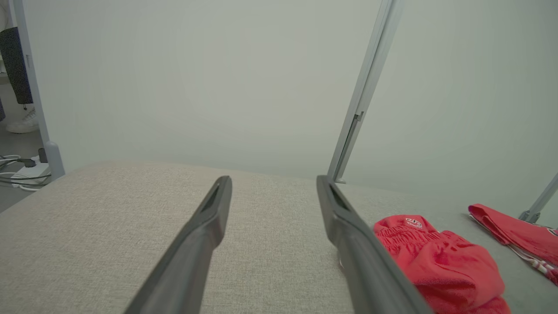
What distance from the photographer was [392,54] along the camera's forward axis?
0.666m

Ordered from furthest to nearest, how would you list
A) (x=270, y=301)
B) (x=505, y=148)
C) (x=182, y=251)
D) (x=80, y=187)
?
(x=505, y=148) → (x=80, y=187) → (x=270, y=301) → (x=182, y=251)

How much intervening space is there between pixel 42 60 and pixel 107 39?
0.211m

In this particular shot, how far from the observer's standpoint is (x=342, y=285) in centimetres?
24.1

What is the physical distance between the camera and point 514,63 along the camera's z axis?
0.687 metres

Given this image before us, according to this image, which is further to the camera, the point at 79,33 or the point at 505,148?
the point at 505,148

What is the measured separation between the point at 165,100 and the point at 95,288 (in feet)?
1.944

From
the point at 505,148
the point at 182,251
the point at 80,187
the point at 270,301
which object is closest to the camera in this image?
the point at 182,251

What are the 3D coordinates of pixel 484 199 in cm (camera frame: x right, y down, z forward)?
(93.0, 14.9, 92.9)

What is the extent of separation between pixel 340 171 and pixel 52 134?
1.012 meters

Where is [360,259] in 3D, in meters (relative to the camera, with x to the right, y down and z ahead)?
(0.025, 0.028, 0.064)

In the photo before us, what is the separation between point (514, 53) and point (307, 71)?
0.715m

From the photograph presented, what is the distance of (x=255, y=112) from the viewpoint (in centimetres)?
69.7

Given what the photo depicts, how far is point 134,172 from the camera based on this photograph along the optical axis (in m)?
0.396

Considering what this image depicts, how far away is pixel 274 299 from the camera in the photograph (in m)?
0.215

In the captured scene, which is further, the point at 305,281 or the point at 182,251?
the point at 305,281

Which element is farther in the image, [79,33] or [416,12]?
[416,12]

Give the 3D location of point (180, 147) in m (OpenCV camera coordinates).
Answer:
(-0.336, -0.066, 0.724)

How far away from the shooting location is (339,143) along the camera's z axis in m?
0.774

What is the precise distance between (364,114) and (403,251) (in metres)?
0.598

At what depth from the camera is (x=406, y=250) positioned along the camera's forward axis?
0.240 metres

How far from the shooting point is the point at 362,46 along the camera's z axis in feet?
2.111

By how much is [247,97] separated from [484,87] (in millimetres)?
827
